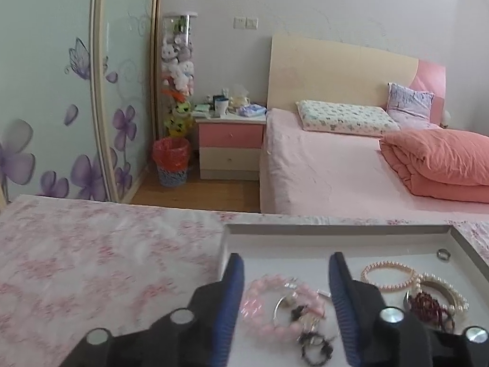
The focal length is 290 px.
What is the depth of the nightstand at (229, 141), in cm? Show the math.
True size ~ 45.9 cm
Edge pixels: (229, 179), (230, 114)
Size in the image = sqrt((230 - 229)**2 + (179 - 114)**2) = 65 px
Depth = focal length * true size / size in the image = 290 * 45.9 / 65 = 204.8 cm
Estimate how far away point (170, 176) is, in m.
1.862
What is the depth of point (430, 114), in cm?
212.0
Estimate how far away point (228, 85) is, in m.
2.079
